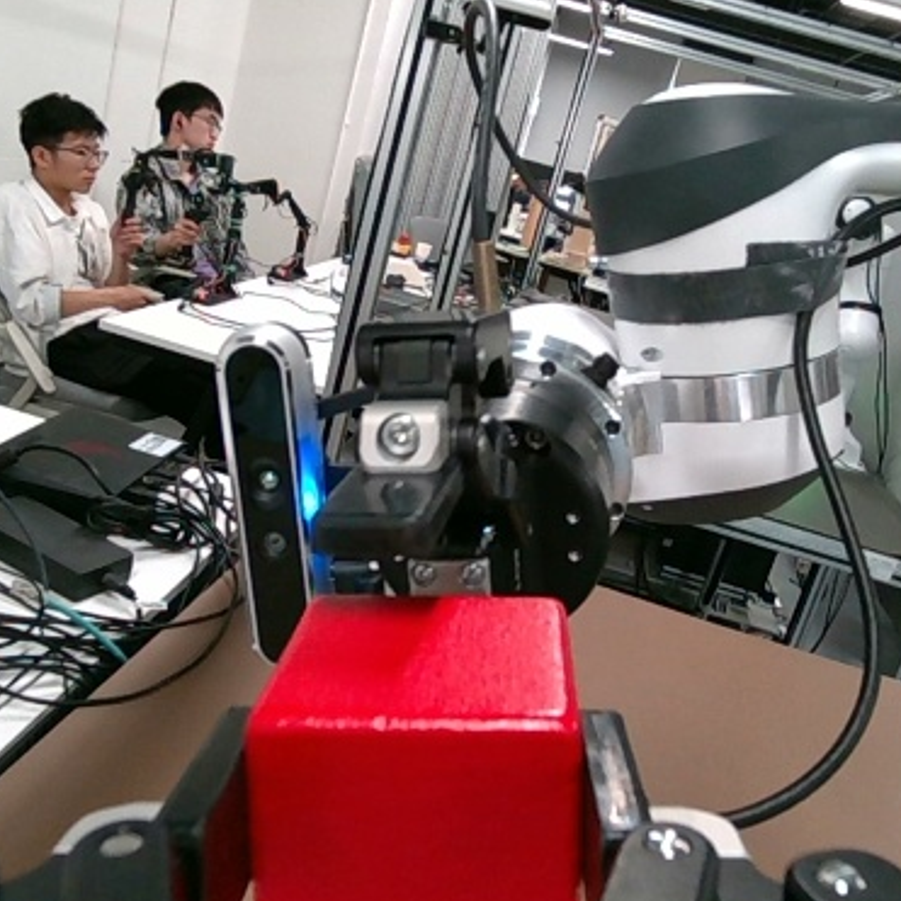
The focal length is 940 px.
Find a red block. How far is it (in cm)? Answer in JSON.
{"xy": [414, 746], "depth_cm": 13.0}
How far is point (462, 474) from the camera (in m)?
0.192
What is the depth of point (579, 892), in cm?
13.4
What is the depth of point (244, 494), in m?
0.279
